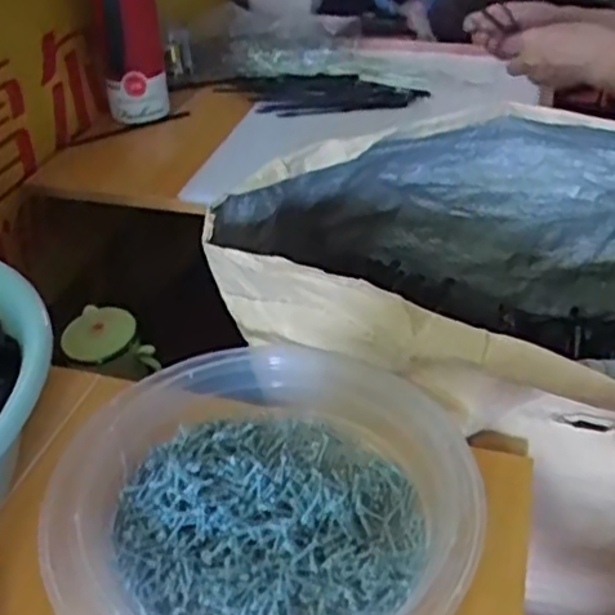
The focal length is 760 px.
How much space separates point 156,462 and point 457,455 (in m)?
0.171

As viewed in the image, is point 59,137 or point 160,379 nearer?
point 160,379

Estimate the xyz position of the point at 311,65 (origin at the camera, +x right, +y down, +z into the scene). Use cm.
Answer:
(0.5, -34.5, 106.6)

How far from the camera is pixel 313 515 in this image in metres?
0.411

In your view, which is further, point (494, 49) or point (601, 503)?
point (494, 49)

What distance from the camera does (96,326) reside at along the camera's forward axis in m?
0.779

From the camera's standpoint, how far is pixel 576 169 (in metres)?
0.599

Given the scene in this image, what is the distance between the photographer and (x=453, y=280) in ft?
2.224

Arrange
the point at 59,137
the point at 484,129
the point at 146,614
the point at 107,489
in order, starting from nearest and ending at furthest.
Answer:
the point at 146,614 → the point at 107,489 → the point at 484,129 → the point at 59,137

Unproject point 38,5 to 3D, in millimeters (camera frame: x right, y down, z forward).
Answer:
(-374, -418, 1031)

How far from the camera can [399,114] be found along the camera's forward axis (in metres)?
0.962

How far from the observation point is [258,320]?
1.692 ft

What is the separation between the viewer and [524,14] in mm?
923

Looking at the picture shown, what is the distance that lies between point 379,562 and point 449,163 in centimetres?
34.8

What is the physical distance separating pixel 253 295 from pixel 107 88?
57.1cm

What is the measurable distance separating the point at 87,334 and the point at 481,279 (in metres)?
0.400

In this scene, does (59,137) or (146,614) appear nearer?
(146,614)

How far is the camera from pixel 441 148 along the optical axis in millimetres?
608

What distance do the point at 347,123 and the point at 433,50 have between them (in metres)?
0.258

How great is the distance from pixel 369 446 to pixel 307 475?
0.177 feet

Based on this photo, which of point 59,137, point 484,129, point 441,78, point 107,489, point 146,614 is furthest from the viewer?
point 441,78

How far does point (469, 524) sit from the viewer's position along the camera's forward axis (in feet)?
1.229

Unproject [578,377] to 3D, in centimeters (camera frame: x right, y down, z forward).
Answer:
(15.3, 3.9, 43.2)
